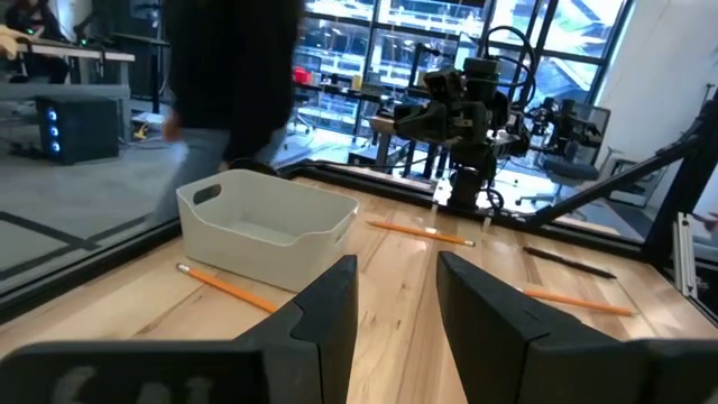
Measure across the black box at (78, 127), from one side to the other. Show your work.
Physical size ≈ 50.9 cm
Edge pixels: (77, 96), (80, 161)
Apparent size = sqrt((80 - 77)^2 + (161 - 96)^2) = 65 px
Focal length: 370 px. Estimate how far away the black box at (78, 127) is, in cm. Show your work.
Depth = focal length * physical size / apparent size = 370 * 50.9 / 65 = 289.7 cm
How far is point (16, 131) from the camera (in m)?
3.034
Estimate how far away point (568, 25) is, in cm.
356.0
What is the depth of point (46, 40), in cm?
278.4
